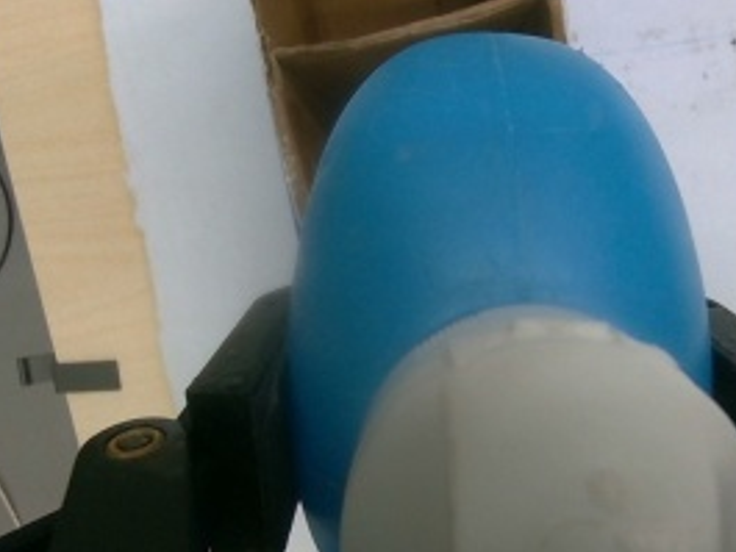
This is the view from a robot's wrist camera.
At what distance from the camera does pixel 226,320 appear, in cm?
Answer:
39.2 centimetres
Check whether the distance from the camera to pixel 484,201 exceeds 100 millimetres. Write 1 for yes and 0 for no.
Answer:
0
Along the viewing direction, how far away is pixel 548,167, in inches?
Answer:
3.0 inches
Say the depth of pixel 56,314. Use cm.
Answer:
41.9 centimetres
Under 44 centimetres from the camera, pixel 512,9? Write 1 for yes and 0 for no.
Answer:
1
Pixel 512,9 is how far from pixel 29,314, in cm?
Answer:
114.4 centimetres
